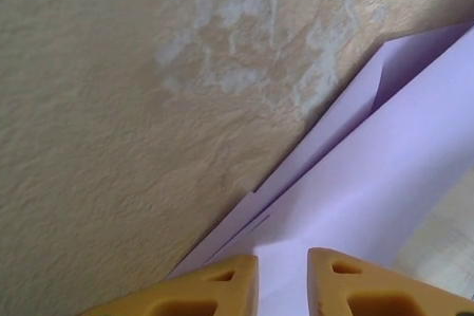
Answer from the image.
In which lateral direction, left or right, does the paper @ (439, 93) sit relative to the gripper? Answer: Right, judging by the image.
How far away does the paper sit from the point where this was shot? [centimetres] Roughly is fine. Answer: That's 12cm.
